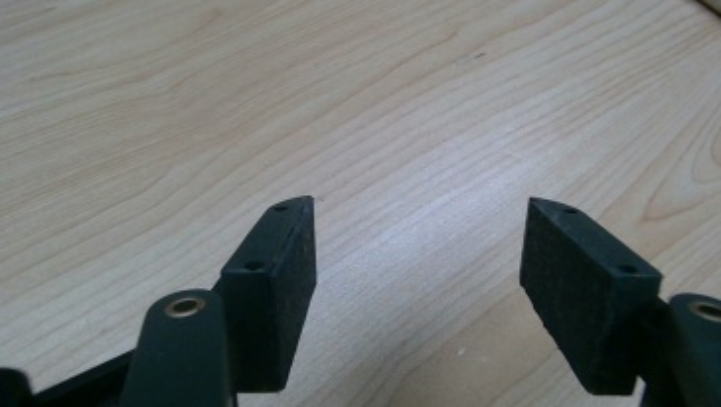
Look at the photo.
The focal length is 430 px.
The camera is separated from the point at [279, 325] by 7.5 cm.
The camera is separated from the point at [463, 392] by 13.0 cm.
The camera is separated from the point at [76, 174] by 18.4 cm.
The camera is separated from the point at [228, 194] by 17.5 cm.
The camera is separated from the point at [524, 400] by 12.8 cm.
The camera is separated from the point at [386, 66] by 21.2 cm.
